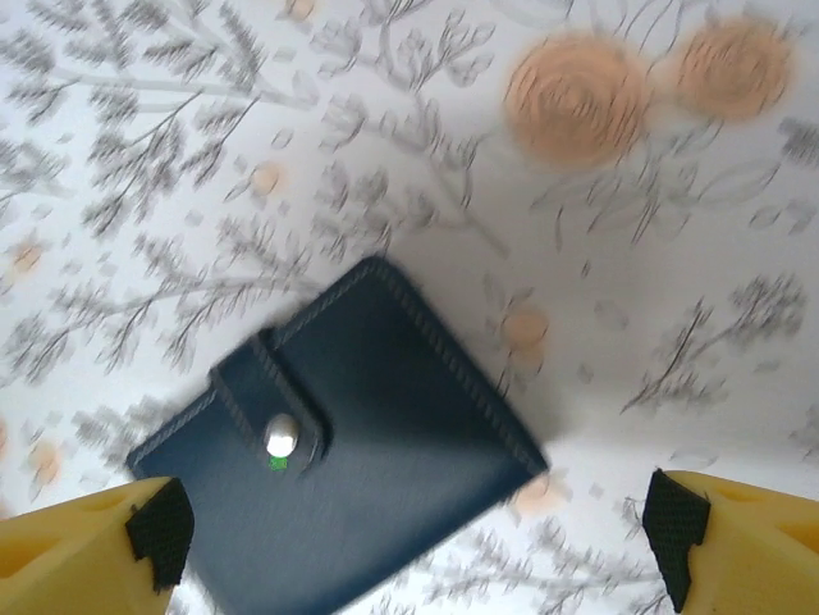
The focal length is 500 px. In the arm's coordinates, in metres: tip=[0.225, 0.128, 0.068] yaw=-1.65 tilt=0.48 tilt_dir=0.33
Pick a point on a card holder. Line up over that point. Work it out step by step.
Card holder: pixel (347, 487)
Where the gripper would land: (448, 439)
Gap right in the image ≈ -0.029 m
Gap up in the image ≈ -0.014 m
Image right, in the arm's axes = (cos(yaw), sin(yaw)) = (cos(-1.65), sin(-1.65)) = (-0.079, -0.997)
Image up, in the arm's axes = (-sin(yaw), cos(yaw)) = (0.997, -0.079)
Move = gap right × image right + gap up × image up = -0.029 × (-0.079, -0.997) + (-0.014) × (0.997, -0.079) = (-0.012, 0.030) m
Goal = tip + move = (0.225, 0.128) + (-0.012, 0.030) = (0.213, 0.158) m
Length of the move = √((-0.012)² + 0.030²) = 0.032 m
Lined up to begin with (within 0.02 m)? 0.032 ≥ 0.02, so no
